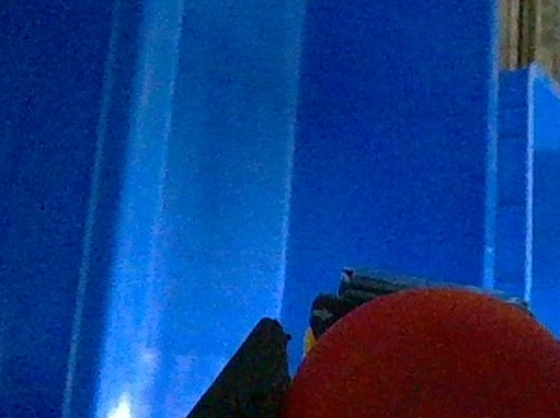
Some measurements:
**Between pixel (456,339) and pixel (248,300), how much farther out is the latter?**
Along the optical axis, pixel (248,300) is offset behind pixel (456,339) by 48 cm.

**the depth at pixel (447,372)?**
Pixel (447,372) appears at a camera distance of 8 cm.

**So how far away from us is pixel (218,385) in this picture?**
The estimated depth of pixel (218,385) from the camera is 8 cm.

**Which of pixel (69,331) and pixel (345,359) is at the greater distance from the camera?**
Between pixel (69,331) and pixel (345,359), the one lying at greater depth is pixel (69,331).

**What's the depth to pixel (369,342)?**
In this image, the depth of pixel (369,342) is roughly 8 cm.

